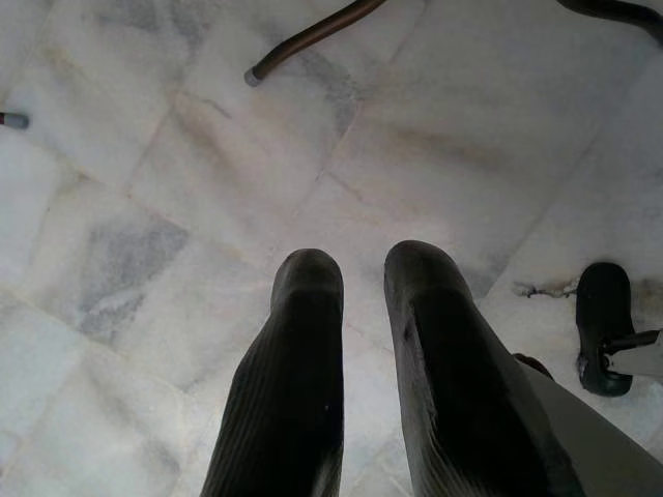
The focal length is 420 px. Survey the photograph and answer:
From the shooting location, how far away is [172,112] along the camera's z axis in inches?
27.79

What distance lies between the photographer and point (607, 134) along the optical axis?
0.62 metres

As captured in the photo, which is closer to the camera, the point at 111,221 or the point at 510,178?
the point at 510,178

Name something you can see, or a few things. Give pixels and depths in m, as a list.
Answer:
- pale tiled floor [135,185]: 0.716 m

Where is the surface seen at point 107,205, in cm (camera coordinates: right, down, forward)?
(-38.9, -7.0, 72.4)

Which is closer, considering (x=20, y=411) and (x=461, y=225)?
(x=461, y=225)

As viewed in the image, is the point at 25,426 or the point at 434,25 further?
the point at 25,426

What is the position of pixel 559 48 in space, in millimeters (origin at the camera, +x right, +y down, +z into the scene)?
(335, -296, 630)

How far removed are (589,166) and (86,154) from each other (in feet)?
2.66

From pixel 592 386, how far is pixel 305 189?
0.52 metres

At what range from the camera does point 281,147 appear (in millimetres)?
684

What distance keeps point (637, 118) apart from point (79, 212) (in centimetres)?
90.0

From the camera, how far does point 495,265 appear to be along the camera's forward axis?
647 millimetres

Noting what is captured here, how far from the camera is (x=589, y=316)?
61.9cm

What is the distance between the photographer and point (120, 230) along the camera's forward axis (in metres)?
0.72

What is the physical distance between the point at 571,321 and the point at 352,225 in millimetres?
361

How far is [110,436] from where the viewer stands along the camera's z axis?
73.6 cm

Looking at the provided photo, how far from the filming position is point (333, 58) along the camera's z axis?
67.1 cm
